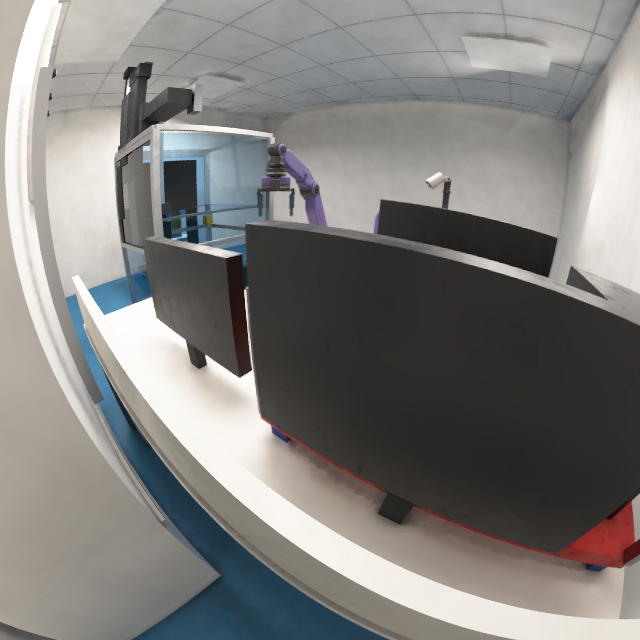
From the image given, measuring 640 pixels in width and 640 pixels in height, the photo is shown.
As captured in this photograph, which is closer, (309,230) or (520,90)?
(309,230)

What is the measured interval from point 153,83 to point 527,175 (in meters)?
5.92

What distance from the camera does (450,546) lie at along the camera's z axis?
0.42 meters

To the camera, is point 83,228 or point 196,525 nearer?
point 196,525

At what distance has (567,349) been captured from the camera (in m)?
0.21

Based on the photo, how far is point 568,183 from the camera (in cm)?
269.0

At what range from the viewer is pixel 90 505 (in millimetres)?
333

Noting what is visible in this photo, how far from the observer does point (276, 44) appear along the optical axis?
2.07 meters

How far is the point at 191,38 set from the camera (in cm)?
164.3

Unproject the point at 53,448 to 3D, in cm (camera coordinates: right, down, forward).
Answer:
(-43.8, 21.1, 27.3)

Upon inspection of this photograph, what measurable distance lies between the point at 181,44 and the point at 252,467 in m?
3.83

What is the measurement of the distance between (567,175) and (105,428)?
18.685 ft

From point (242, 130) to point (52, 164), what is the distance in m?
3.59

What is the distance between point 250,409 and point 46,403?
1.961 feet

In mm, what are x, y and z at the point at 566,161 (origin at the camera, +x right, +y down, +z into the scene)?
(3847, -2473, 2623)

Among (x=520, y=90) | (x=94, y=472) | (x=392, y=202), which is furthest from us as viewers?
(x=520, y=90)

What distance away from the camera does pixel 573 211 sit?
8.059 feet

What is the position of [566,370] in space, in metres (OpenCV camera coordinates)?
(0.262, 0.054, 0.212)

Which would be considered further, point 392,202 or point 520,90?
point 520,90

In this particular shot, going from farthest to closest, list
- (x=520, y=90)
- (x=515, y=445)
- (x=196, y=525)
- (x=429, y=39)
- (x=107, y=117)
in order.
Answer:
(x=107, y=117) → (x=520, y=90) → (x=429, y=39) → (x=196, y=525) → (x=515, y=445)

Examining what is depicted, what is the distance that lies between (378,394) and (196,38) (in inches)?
143.86

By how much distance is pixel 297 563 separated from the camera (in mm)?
284

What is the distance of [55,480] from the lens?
0.890 feet
